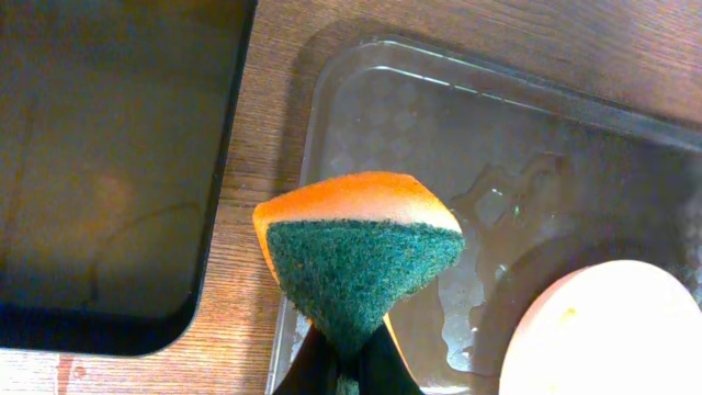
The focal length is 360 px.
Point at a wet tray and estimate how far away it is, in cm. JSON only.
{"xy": [440, 121], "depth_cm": 23.8}
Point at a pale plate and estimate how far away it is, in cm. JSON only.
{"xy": [614, 328], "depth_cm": 26.6}
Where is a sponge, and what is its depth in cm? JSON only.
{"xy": [362, 258], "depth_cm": 6.8}
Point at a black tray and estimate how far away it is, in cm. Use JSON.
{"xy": [110, 165], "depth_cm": 18.5}
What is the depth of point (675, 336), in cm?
28.2
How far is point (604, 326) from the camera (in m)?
0.26
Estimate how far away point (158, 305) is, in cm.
19.0
